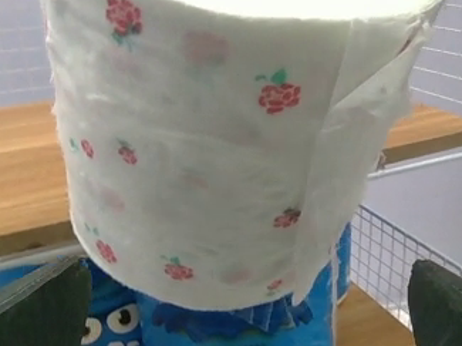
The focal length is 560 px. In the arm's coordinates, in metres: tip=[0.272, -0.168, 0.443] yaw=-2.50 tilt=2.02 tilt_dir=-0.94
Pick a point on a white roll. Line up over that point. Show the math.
White roll: pixel (240, 6)
Spot straight below the gripper: (241, 274)
Error right in the picture ≈ 0.003 m
Error up in the picture ≈ -0.011 m (measured parallel to the ground, though from here the point appears above the landing spot)
Picture right, in the arm's axes = (cos(yaw), sin(yaw)) = (cos(-2.50), sin(-2.50)) = (-0.801, -0.598)
Picture up, in the arm's axes = (-sin(yaw), cos(yaw)) = (0.598, -0.801)
Move = error right × picture right + error up × picture up = 0.003 × (-0.801, -0.598) + (-0.011) × (0.598, -0.801) = (-0.009, 0.007) m
Goal = tip + move = (0.272, -0.168) + (-0.009, 0.007) = (0.263, -0.161) m
Length of the move = √((-0.009)² + 0.007²) = 0.011 m
Lined up already (within 0.02 m)? 0.011 < 0.02, so yes
